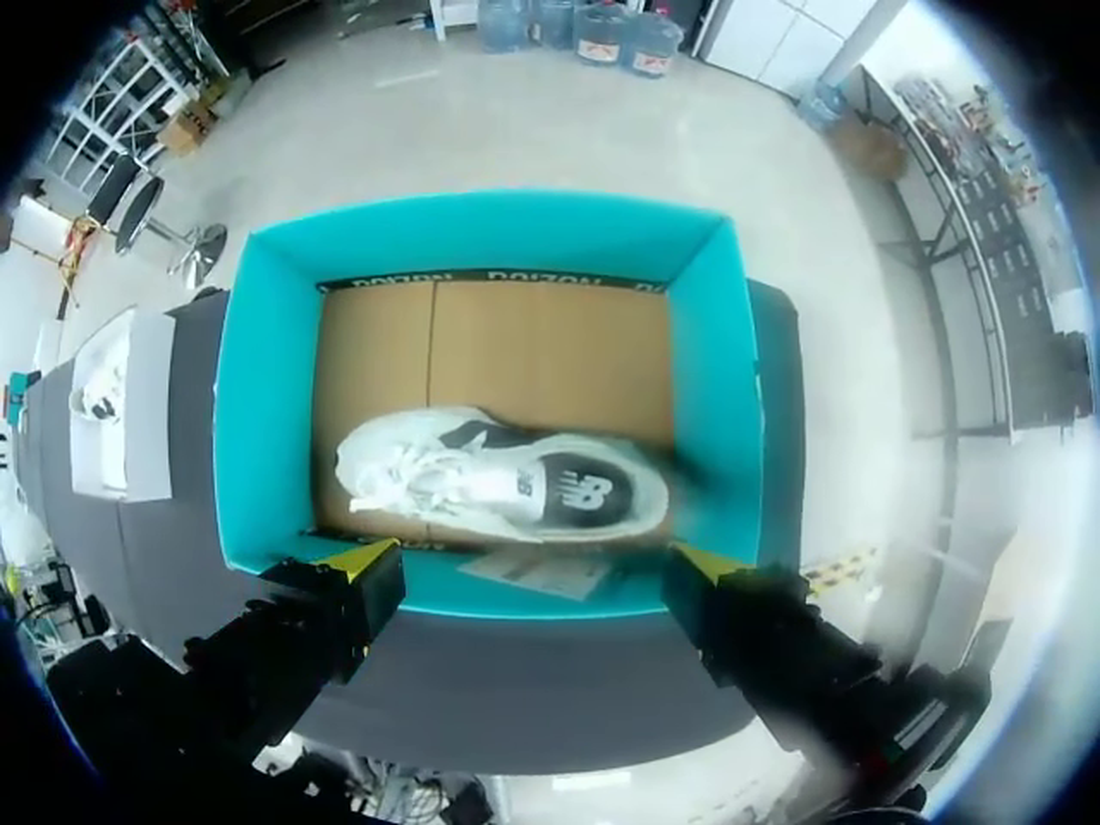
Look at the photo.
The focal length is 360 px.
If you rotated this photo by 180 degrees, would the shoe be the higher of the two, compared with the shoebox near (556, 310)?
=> yes
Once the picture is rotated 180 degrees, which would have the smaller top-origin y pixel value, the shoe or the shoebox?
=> the shoe
